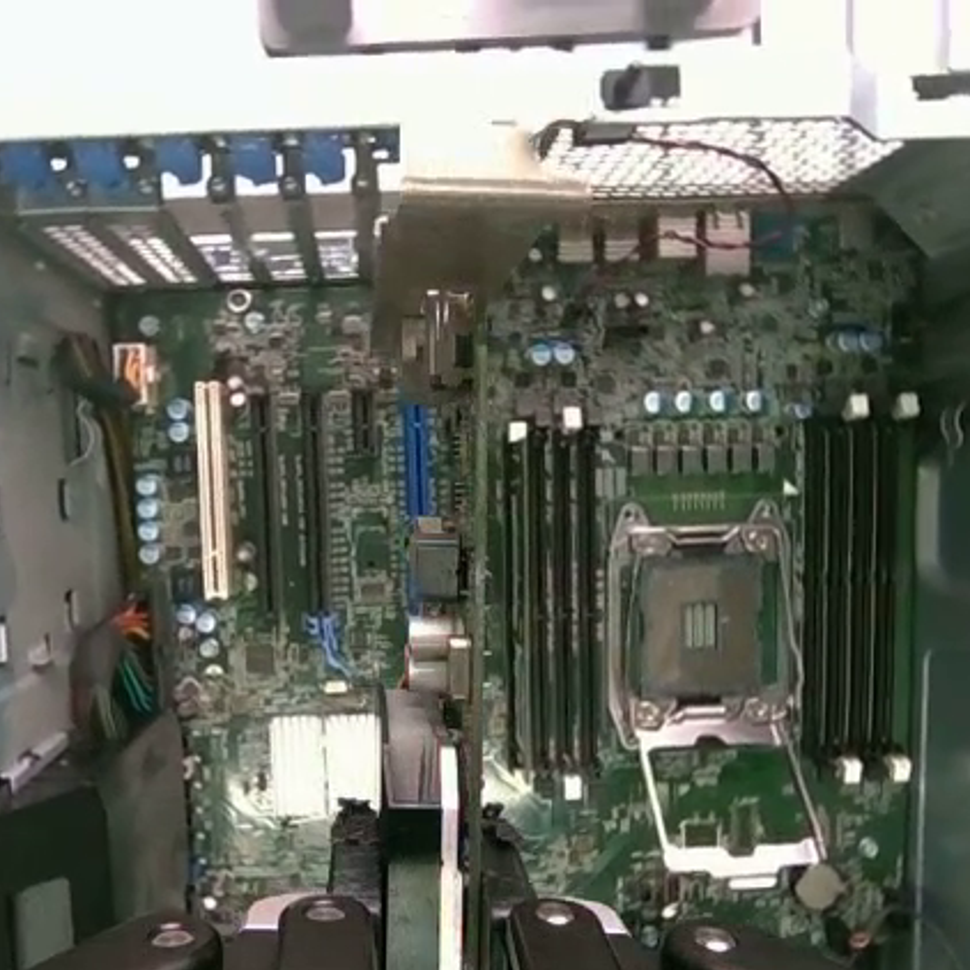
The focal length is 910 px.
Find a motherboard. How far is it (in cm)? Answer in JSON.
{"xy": [665, 472], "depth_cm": 36.7}
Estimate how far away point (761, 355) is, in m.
0.366
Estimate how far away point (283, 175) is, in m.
0.252
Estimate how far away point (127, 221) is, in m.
0.267
